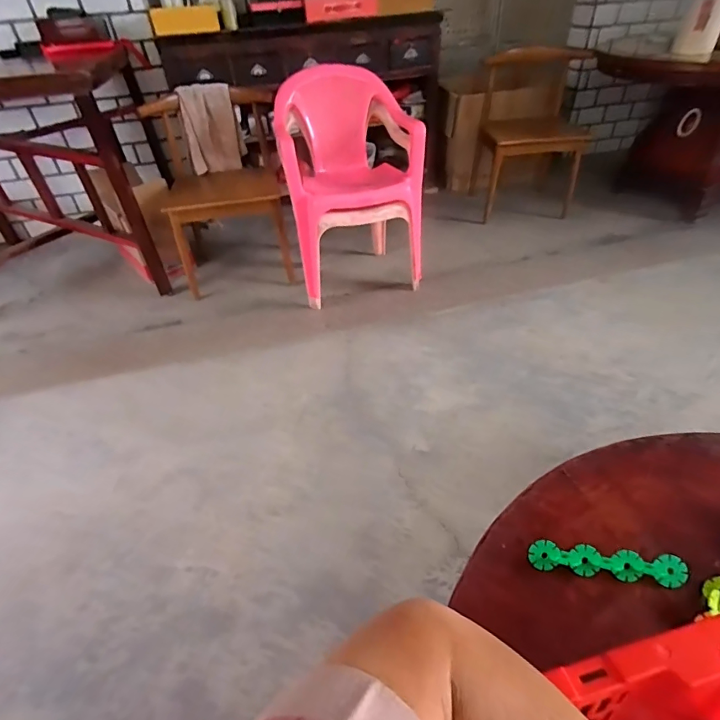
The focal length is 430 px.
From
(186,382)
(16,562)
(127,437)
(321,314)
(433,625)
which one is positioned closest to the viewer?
(433,625)

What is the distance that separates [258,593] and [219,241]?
1.653 metres

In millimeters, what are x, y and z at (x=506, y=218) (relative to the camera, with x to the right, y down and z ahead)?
(773, -749, 2263)

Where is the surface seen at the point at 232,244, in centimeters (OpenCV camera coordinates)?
(-64.1, -58.0, 215.4)

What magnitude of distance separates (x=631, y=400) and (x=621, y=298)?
560 millimetres

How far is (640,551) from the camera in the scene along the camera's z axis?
0.469 metres

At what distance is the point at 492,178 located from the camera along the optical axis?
2012mm

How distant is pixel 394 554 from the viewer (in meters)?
1.019

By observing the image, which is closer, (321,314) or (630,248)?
(321,314)

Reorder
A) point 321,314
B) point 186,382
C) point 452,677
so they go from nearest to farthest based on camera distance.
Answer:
point 452,677 < point 186,382 < point 321,314

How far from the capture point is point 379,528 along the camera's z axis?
1080mm

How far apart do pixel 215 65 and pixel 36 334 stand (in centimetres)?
137.7

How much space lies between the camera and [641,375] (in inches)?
53.12

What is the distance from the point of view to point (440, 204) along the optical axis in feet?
7.991

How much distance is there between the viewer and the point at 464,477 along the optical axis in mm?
1111

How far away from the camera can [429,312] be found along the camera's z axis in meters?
1.670

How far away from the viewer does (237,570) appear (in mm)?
1012

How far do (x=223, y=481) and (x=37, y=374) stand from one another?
3.223 feet

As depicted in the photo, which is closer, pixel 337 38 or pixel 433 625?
pixel 433 625

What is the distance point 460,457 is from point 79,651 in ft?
3.095

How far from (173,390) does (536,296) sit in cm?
138.5

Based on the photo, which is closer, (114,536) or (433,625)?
(433,625)

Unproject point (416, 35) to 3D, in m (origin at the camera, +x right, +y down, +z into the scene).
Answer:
(0.252, -1.459, 1.925)
